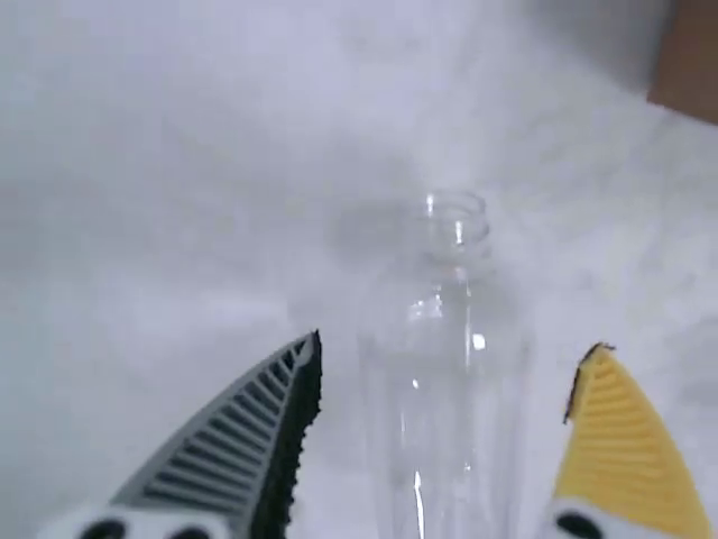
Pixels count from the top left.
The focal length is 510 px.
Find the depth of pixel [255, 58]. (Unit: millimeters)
~115 mm
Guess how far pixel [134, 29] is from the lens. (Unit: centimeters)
~11.1 cm
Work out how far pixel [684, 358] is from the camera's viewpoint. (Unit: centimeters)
~16.3 cm
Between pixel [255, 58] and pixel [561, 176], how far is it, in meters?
~0.081 m
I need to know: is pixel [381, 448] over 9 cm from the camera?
Yep
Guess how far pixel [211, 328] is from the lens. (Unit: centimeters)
~14.8 cm
